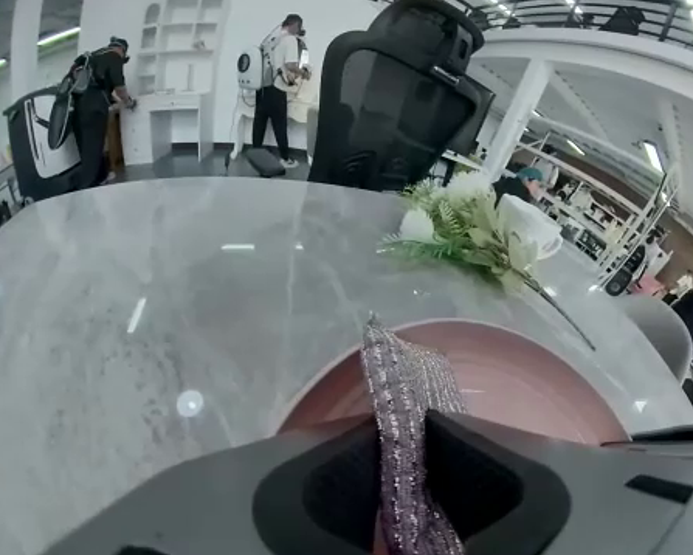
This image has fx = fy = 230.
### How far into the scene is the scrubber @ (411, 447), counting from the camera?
Somewhere near 8.0cm.

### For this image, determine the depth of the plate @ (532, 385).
The plate @ (532, 385) sits about 12.8cm away.

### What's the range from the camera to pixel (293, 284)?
Somewhere near 19.9cm.

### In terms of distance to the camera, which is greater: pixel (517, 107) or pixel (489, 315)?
Looks like pixel (517, 107).

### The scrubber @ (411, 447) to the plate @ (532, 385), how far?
The distance is about 12.2cm.

